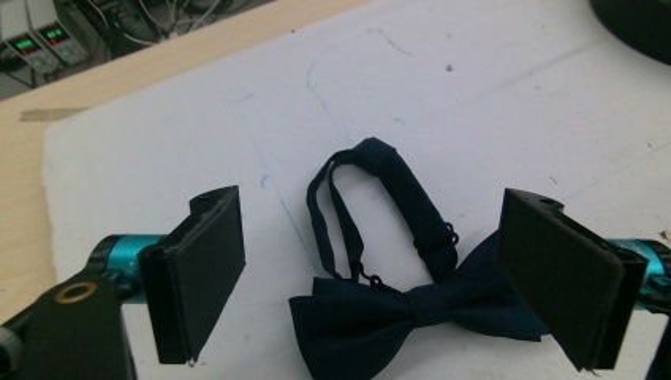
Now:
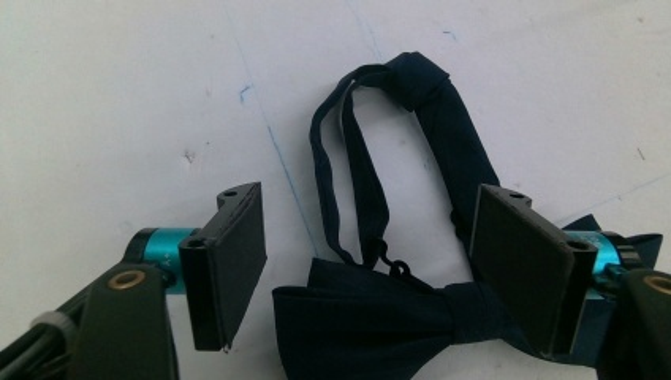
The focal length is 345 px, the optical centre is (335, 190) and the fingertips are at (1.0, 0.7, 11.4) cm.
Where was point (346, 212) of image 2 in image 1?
[338, 250]
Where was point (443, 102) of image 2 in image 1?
[394, 166]
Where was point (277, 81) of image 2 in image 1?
[285, 170]
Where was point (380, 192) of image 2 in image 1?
[355, 230]
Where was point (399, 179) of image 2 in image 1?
[374, 224]
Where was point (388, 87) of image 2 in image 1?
[358, 163]
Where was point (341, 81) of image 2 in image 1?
[325, 163]
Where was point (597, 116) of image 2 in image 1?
[516, 158]
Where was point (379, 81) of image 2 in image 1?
[350, 160]
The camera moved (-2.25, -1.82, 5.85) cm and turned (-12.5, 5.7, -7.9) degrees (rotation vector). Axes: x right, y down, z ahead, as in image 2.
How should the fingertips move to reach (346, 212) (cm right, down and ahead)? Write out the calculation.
Same point in image 1: (338, 250)
Lens distortion: small
With the camera's turn undone = (338, 250) rotated by (12.5, -5.7, 7.9) degrees = (301, 172)
Disparity in x = 301 − 346 = -45 px
Pixels from centre = 301 − 335 = -34 px
Depth = (focal length × move right − pixels from centre × move ahead) / disparity = (345 × (-2.25) − (-34) × 5.85) / (-45) = (-776.25 − (-198.9)) / (-45) = -577.35 / (-45) = 12.8 cm
Right of the camera = (x − centre x) × depth / focal length = (346 − 335) × 12.8 / 345 = 0.4 cm
Down from the camera = (y − centre y) × depth / focal length = (212 − 190) × 12.8 / 345 = 0.8 cm
From the fingertips = (right, down, depth) − fingertips = (0.4, 0.8, 12.8) − (1.0, 0.7, 11.4) = (-0.6, 0.1, 1.4) cm
Would the fingertips close on that exact spot? maybe
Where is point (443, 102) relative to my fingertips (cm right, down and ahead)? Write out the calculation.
Same point in image 1: (394, 166)
Lens distortion: small
With the camera's turn undone = (394, 166) rotated by (12.5, -5.7, 7.9) degrees = (369, 95)
Disparity in x = 369 − 443 = -74 px
Pixels from centre = 369 − 335 = 34 px
Depth = (focal length × move right − pixels from centre × move ahead) / disparity = (345 × (-2.25) − 34 × 5.85) / (-74) = (-776.25 − 198.9) / (-74) = -975.15 / (-74) = 13.2 cm
Right of the camera = (x − centre x) × depth / focal length = (443 − 335) × 13.2 / 345 = 4.1 cm
Down from the camera = (y − centre y) × depth / focal length = (102 − 190) × 13.2 / 345 = -3.4 cm
From the fingertips = (right, down, depth) − fingertips = (4.1, -3.4, 13.2) − (1.0, 0.7, 11.4) = (3.1, -4.1, 1.8) cm
Would the fingertips close on that exact spot? no
